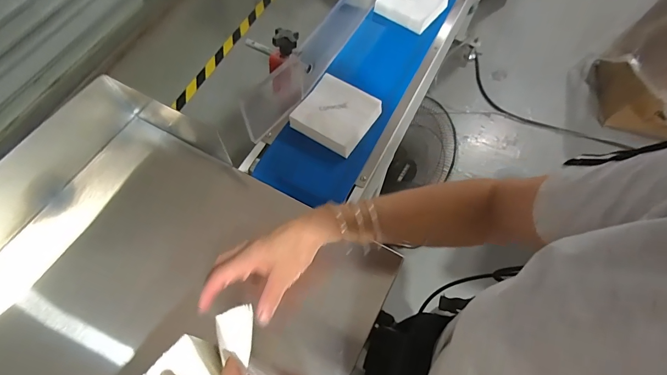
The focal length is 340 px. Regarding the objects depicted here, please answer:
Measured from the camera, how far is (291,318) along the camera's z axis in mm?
886

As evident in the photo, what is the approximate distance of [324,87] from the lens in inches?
23.58

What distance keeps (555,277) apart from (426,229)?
17.8 cm

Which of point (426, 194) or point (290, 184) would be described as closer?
point (426, 194)

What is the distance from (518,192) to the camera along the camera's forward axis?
1.207 ft

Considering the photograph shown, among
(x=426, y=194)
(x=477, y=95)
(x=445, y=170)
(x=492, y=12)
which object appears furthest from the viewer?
(x=492, y=12)

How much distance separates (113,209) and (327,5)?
1.96m

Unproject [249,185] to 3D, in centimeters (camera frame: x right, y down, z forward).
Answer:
(-15.6, -0.4, 64.2)

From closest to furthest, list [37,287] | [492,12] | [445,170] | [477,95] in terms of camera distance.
1. [37,287]
2. [445,170]
3. [477,95]
4. [492,12]

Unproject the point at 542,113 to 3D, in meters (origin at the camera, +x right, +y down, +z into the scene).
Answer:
(1.000, -0.354, 1.653)

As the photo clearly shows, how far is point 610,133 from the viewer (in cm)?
155.8

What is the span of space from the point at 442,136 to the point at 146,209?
37.31 inches

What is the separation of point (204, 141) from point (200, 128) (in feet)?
0.17

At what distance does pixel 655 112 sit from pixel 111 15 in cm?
283.6

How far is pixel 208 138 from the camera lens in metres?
0.84

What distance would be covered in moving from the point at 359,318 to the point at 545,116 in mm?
1373

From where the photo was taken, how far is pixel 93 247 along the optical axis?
0.59 meters

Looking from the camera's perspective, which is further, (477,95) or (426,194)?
(477,95)

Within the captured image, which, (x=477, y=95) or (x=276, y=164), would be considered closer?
(x=276, y=164)

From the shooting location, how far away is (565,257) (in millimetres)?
223

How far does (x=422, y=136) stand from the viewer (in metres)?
1.20

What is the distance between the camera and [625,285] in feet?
0.62

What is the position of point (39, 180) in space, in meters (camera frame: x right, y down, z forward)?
(-0.427, -0.011, 0.501)
